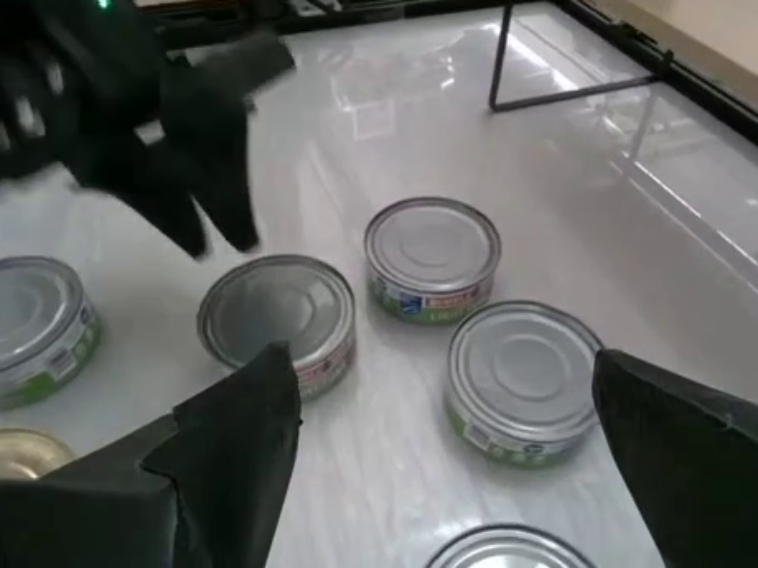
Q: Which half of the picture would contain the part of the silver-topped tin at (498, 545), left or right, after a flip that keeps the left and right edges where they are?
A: right
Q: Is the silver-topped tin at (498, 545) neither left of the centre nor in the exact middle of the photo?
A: yes
